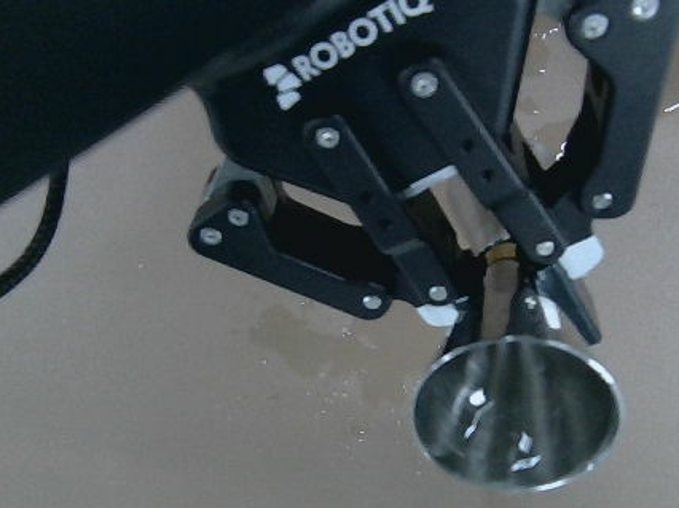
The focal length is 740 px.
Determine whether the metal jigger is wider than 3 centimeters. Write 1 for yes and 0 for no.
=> 1
